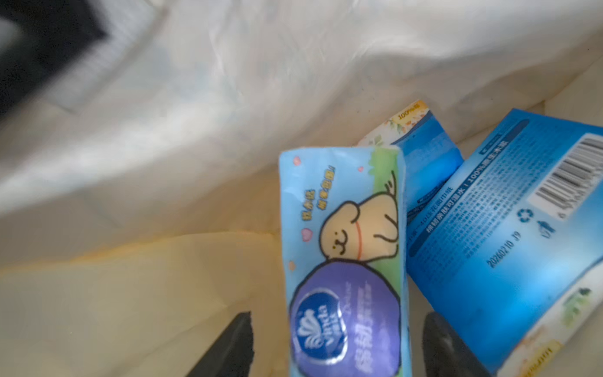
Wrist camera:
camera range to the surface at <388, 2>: 5.1 in.
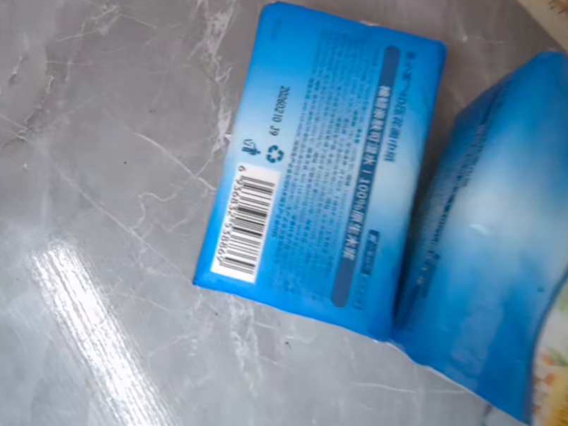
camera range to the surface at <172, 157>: 11.1 in.
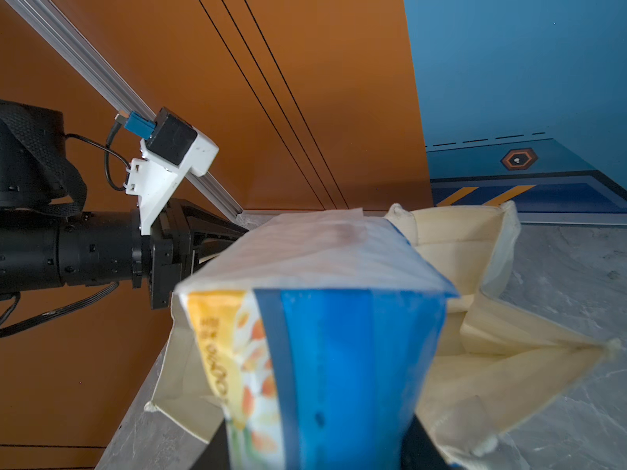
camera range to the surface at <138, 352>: 26.7 in.
